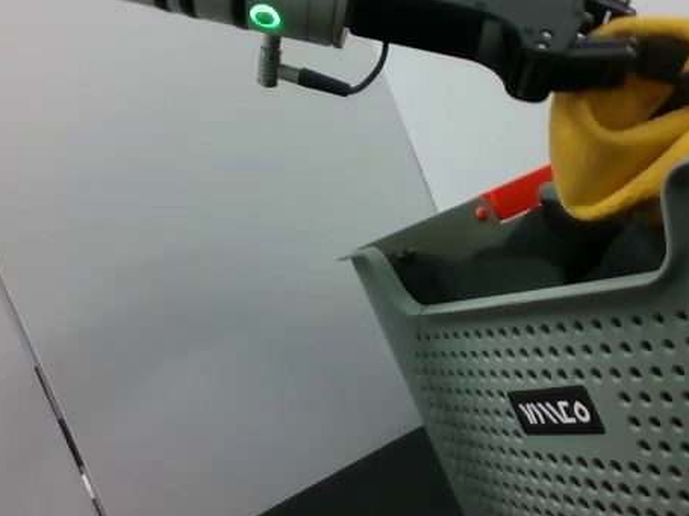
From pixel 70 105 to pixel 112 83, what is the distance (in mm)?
40

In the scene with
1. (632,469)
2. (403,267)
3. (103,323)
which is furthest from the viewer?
(103,323)

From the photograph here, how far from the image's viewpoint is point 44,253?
74.6 centimetres

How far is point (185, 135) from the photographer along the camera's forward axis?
0.799 m

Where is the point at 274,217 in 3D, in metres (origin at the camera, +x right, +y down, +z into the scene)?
(-0.063, -0.037, 0.829)

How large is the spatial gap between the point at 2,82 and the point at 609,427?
1.864 feet

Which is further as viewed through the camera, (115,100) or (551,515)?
(115,100)

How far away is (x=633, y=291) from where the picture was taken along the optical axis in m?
0.321

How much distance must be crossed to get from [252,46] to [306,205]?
0.151m

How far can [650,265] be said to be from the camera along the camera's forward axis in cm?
32.2

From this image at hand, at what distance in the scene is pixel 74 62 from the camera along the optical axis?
76.3 centimetres

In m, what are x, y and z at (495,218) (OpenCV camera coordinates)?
(0.100, -0.026, 0.603)

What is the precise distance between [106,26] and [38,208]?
0.164 meters

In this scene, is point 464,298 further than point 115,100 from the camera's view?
No

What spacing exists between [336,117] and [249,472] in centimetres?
33.4

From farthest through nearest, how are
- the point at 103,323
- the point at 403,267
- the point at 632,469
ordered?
the point at 103,323
the point at 403,267
the point at 632,469

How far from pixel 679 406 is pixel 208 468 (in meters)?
0.534

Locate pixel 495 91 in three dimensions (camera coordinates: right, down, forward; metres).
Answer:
(0.126, -0.139, 0.758)

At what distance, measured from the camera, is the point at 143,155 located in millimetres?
782

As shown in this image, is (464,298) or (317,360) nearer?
(464,298)

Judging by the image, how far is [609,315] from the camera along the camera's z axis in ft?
1.120

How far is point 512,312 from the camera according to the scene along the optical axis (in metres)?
0.390

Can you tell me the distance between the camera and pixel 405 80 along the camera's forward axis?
33.90 inches
